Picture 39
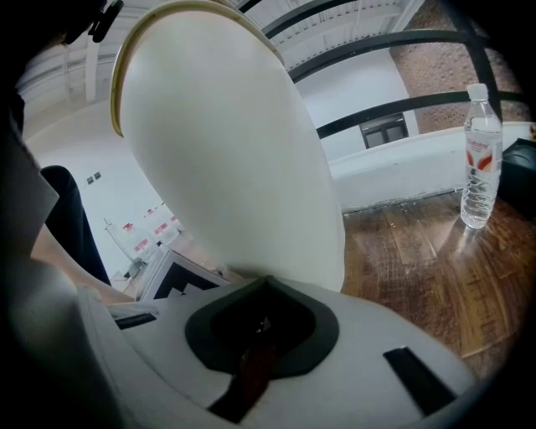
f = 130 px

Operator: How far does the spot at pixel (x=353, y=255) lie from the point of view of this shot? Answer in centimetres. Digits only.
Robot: 22.8
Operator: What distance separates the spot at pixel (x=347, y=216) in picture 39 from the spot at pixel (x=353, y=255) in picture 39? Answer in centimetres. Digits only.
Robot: 12.8
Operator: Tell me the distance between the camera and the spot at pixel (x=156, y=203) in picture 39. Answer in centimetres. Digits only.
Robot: 161.9
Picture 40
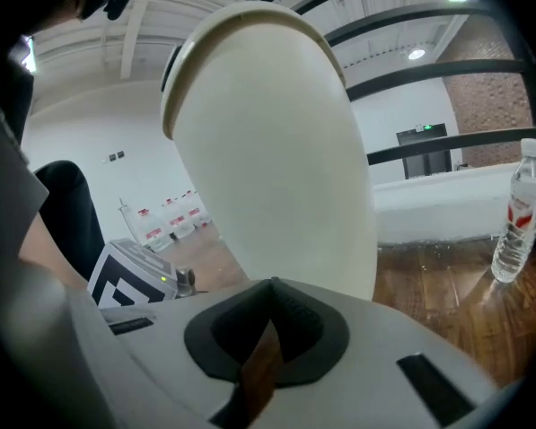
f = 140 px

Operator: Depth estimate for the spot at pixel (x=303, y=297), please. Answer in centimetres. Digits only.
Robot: 7.3
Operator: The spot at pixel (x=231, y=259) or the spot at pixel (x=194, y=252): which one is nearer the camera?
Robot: spot at pixel (x=231, y=259)
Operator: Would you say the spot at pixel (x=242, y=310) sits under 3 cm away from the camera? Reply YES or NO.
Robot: NO.
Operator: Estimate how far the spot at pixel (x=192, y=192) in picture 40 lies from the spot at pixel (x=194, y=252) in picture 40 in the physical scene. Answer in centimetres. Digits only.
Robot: 140.3
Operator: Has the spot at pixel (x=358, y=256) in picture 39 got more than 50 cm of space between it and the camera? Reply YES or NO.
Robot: NO.
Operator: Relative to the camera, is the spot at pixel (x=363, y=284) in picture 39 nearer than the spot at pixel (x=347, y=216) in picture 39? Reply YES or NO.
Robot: YES.
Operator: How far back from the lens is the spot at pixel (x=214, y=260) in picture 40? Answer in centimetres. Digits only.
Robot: 71.4
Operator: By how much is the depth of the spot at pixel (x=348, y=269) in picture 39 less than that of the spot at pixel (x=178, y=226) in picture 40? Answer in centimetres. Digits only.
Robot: 162.5
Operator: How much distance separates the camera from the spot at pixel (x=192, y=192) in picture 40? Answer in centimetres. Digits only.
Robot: 203.8
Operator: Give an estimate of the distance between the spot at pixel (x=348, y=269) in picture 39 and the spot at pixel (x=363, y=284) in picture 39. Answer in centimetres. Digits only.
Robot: 4.1
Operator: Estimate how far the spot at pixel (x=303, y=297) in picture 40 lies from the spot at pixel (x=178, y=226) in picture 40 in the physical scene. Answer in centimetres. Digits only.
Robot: 223.2
